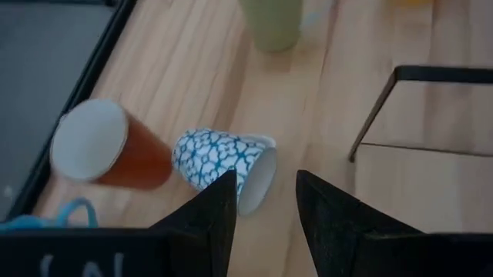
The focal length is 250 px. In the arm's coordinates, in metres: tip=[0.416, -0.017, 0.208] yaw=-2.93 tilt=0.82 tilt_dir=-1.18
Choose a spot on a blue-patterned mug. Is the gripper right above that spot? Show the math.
Blue-patterned mug: at (211, 151)
Spot straight below the gripper: (292, 232)
Offset right in the picture ≈ -0.072 m
Offset up in the picture ≈ 0.073 m
Picture right, in the arm's axes = (cos(yaw), sin(yaw)) = (cos(-2.93), sin(-2.93)) = (-0.978, -0.210)
Picture up, in the arm's axes = (-sin(yaw), cos(yaw)) = (0.210, -0.978)
Move = offset right × picture right + offset up × picture up = -0.072 × (-0.978, -0.210) + 0.073 × (0.210, -0.978) = (0.086, -0.056) m
Target = tip + move = (0.416, -0.017) + (0.086, -0.056) = (0.502, -0.073) m
Length of the move = √(0.086² + (-0.056)²) = 0.103 m
Lined up (within 0.02 m)? 0.103 ≥ 0.02, so no
